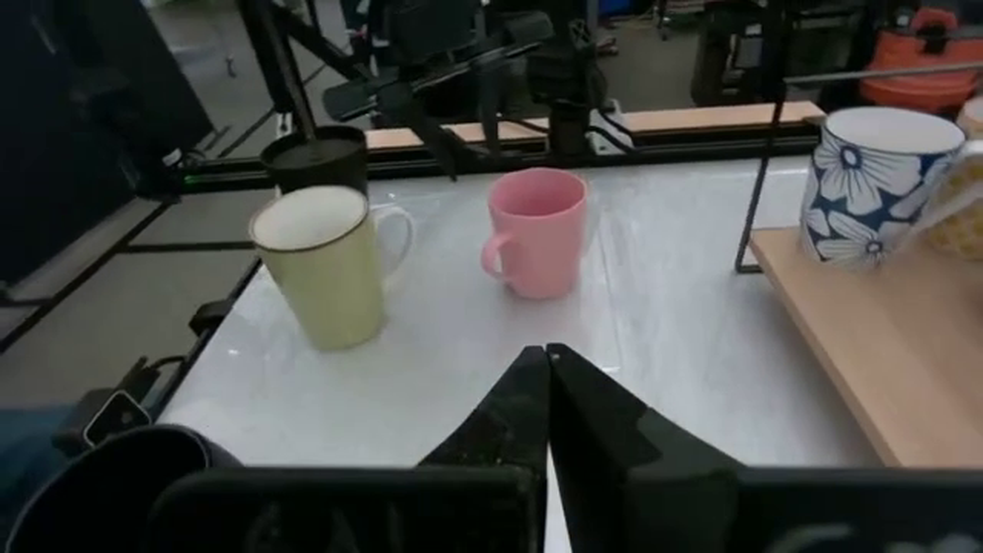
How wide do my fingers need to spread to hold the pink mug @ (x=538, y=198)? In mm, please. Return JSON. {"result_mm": 80}
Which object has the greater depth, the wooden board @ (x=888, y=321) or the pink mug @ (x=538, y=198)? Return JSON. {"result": "pink mug"}
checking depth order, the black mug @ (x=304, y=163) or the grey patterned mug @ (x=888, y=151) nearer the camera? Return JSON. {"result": "grey patterned mug"}
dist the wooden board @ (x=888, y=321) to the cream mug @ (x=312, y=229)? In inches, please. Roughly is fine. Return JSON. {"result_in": 17}
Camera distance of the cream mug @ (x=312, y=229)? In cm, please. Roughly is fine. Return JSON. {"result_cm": 38}
